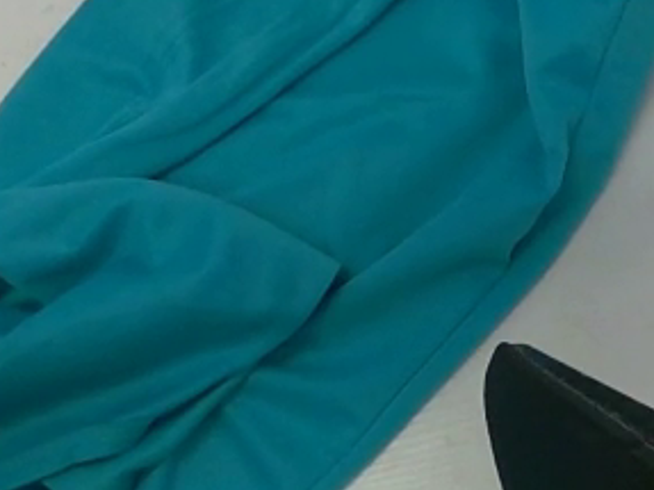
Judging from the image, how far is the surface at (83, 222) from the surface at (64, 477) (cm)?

10.9

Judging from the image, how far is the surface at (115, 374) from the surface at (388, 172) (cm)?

14.7

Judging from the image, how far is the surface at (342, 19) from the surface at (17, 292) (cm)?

20.1

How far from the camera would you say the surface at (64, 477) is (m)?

0.369

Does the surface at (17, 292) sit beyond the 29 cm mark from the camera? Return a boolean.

true

